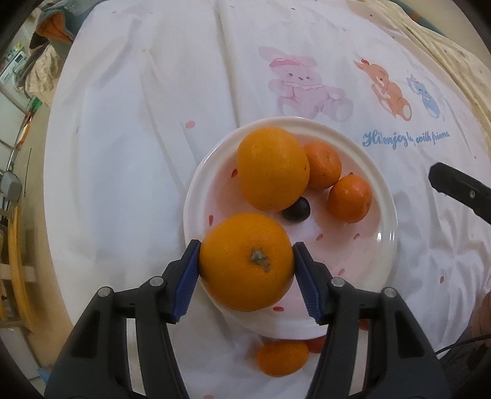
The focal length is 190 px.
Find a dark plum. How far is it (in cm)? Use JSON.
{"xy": [298, 210], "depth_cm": 15.7}
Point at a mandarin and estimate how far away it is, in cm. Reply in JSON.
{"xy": [282, 358], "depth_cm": 10.5}
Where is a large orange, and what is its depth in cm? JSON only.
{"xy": [245, 261], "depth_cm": 9.0}
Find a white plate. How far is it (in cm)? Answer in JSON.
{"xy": [380, 261], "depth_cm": 13.9}
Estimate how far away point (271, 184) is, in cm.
12.5
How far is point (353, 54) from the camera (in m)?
0.234
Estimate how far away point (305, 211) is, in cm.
15.7
